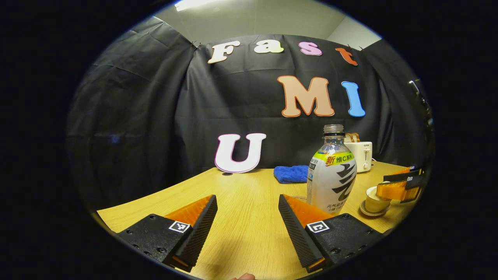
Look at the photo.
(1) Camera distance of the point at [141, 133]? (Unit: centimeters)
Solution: ~59.0 cm
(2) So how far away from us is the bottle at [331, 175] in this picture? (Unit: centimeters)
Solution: ~14.8 cm
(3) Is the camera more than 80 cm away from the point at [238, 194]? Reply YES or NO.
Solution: NO
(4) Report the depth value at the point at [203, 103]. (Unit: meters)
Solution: ~0.845 m
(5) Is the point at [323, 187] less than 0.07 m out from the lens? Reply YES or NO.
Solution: NO
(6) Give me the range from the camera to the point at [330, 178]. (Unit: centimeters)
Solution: ~14.8 cm
